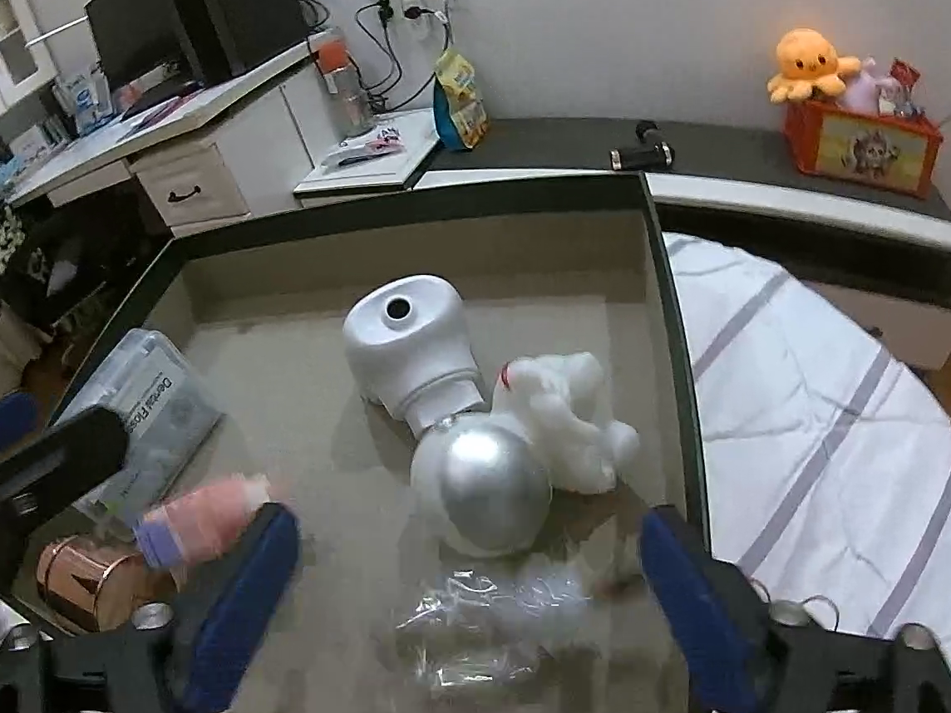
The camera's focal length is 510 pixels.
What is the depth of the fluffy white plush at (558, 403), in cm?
15.7
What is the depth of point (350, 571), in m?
0.177
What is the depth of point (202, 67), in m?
0.904
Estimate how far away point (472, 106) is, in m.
1.059
